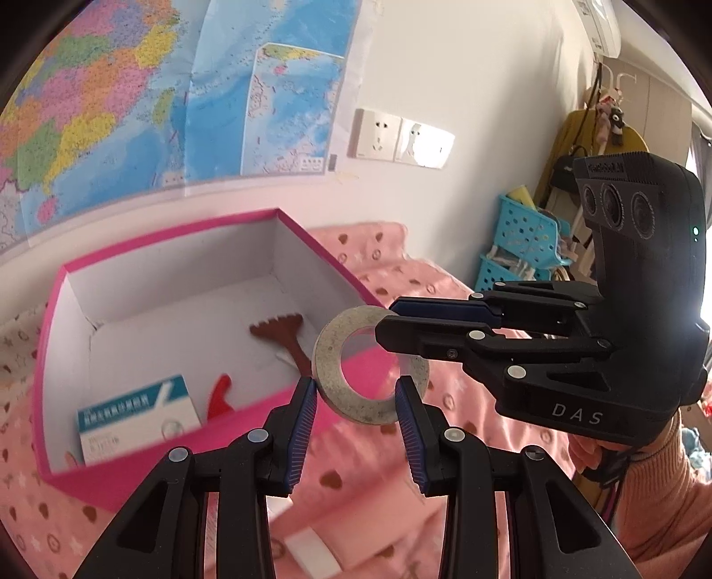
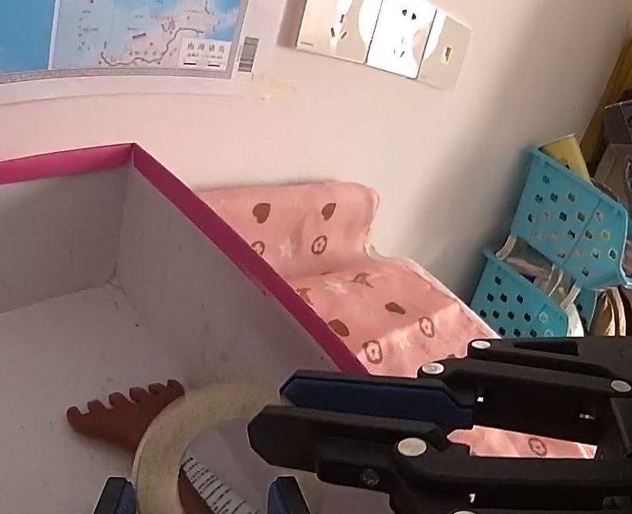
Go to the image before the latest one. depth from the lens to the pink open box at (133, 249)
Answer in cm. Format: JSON {"result_cm": 22.4}
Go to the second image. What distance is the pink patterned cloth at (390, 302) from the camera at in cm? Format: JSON {"result_cm": 41.7}
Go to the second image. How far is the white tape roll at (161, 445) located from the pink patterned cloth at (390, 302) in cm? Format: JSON {"result_cm": 32.0}
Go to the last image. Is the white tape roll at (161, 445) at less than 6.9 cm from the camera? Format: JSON {"result": false}
